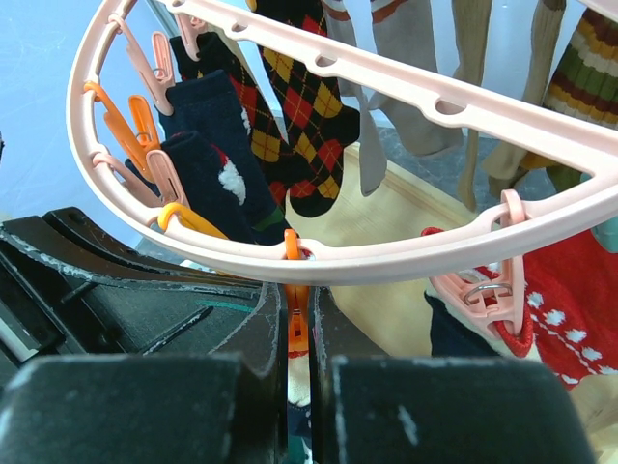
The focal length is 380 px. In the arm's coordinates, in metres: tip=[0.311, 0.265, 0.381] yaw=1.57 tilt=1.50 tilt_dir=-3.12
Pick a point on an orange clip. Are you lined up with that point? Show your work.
Orange clip: at (299, 329)
Spot straight below the gripper: (302, 285)
Error right in the image ~ 0.000 m
Error up in the image ~ -0.019 m
Image right, in the arm's axes = (cos(yaw), sin(yaw)) = (cos(1.57), sin(1.57)) = (0.001, 1.000)
Image up, in the arm's axes = (-sin(yaw), cos(yaw)) = (-1.000, 0.001)
Move = error right * image right + error up * image up = 0.000 * (0.001, 1.000) + (-0.019) * (-1.000, 0.001) = (0.019, 0.000) m
Target = tip + move = (0.311, 0.265) + (0.019, 0.000) = (0.330, 0.265) m
Length of the move = sqrt(0.019**2 + 0.000**2) = 0.019 m
Lined up (within 0.02 m)? 0.019 < 0.02, so yes
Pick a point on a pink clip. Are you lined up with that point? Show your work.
Pink clip: at (161, 168)
Spot straight below the gripper: (302, 285)
Error right in the image ~ -0.065 m
Error up in the image ~ 0.064 m
Image right, in the arm's axes = (cos(yaw), sin(yaw)) = (cos(1.57), sin(1.57)) = (0.001, 1.000)
Image up, in the arm's axes = (-sin(yaw), cos(yaw)) = (-1.000, 0.001)
Move = error right * image right + error up * image up = -0.065 * (0.001, 1.000) + 0.064 * (-1.000, 0.001) = (-0.064, -0.065) m
Target = tip + move = (0.311, 0.265) + (-0.064, -0.065) = (0.247, 0.200) m
Length of the move = sqrt((-0.064)**2 + (-0.065)**2) = 0.091 m
Lined up (within 0.02 m)? 0.091 >= 0.02, so no
